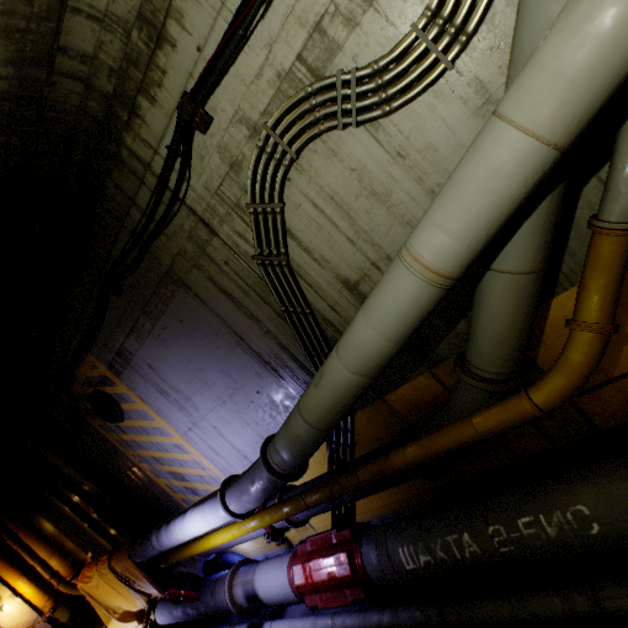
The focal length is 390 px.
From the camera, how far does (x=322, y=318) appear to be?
16.0ft

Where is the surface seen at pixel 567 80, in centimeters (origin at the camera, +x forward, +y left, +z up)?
(222, -129, 119)

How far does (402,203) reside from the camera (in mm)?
3958

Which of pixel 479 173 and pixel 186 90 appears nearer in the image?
pixel 479 173

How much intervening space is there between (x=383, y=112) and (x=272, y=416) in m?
4.30

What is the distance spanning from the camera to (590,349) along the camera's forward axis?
10.0 feet

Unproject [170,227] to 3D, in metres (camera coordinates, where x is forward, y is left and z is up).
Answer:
(5.01, 1.86, 1.11)

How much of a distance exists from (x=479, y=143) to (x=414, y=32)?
53.0 inches

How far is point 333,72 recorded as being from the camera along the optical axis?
3.65 meters

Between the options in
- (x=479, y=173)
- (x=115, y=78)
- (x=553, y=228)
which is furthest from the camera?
(x=115, y=78)

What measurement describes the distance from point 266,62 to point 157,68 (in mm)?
1262

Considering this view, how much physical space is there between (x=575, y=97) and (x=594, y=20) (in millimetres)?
321

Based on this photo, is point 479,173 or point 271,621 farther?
point 271,621

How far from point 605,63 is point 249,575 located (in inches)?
308

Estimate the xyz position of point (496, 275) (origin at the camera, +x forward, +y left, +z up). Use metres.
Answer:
(3.26, -1.43, 0.29)

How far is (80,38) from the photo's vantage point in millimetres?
4038

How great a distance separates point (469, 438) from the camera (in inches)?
142

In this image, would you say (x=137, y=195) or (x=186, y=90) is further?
(x=137, y=195)

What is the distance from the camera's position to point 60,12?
147 inches

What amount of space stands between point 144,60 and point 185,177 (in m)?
1.17

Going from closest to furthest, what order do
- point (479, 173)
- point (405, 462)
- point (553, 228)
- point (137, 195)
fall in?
point (479, 173)
point (553, 228)
point (405, 462)
point (137, 195)

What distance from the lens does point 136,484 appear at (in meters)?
8.74

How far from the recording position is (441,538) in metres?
4.28
